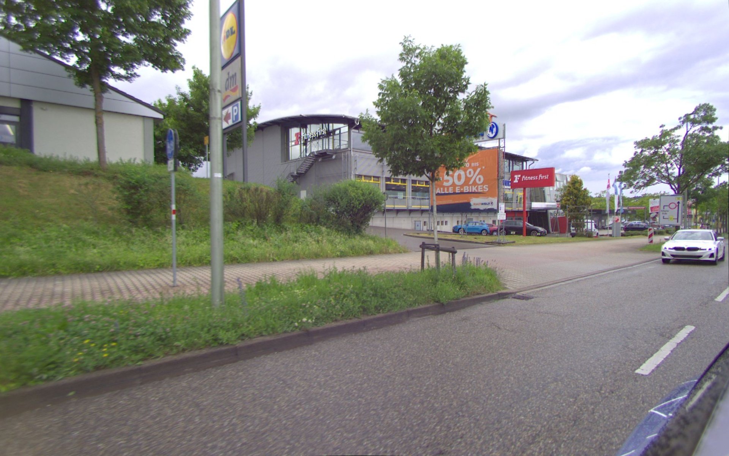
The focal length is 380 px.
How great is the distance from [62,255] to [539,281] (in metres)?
12.0

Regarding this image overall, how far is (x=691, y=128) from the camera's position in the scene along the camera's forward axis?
30248 millimetres

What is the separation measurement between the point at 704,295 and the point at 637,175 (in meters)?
22.1

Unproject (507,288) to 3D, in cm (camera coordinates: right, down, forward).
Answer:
(341, 145, 873)

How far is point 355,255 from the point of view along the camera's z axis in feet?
46.5

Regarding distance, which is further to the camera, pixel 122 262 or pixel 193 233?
pixel 193 233

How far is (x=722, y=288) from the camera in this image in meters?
9.30

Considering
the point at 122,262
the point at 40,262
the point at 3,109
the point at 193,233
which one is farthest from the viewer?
the point at 3,109

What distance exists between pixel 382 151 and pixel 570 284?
19.6 feet

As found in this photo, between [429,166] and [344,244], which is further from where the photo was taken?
[344,244]

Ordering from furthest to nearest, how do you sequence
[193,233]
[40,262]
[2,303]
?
[193,233] > [40,262] > [2,303]

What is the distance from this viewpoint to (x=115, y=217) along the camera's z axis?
41.0ft

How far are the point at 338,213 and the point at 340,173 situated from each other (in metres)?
19.8

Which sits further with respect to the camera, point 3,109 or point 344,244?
point 3,109

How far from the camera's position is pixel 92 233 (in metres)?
11.1

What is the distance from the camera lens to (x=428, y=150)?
7.63 metres

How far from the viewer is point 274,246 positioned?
12.7 metres

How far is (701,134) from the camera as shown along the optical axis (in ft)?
88.1

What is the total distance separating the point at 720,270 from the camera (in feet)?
42.7

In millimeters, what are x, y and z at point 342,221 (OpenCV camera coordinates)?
(-780, -88, 17090)

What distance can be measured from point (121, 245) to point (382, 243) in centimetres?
902

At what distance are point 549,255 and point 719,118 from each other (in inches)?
789

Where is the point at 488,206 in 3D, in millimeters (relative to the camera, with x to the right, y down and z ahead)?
(8076, -1060, 23583)
